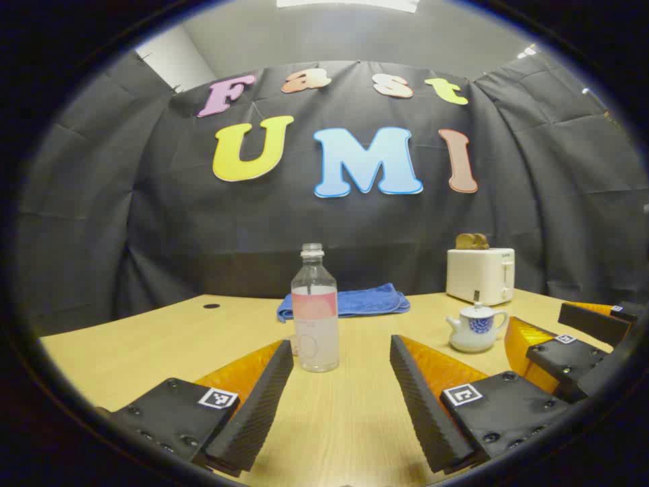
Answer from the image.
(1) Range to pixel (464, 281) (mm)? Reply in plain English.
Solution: Looking through the camera, pixel (464, 281) is about 531 mm away.
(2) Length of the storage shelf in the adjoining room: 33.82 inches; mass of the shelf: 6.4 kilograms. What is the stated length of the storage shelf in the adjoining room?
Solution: The stated length of the storage shelf is 33.82 inches.
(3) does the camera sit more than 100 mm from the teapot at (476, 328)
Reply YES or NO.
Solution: YES.
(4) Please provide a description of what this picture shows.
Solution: The picture shows a wide-angle view from a gripper over a light wooden table holding a bottle, a blue cloth, a small teapot and a toaster, with colorful letters reading "Fast UMI" on a black backdrop behind it.
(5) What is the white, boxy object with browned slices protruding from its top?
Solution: It is a toaster.
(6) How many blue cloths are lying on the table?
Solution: There is one blue cloth on the table.
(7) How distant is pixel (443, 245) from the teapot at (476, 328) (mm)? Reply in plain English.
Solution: The real-world distance between the teapot at (476, 328) and pixel (443, 245) is approximately 477 mm.
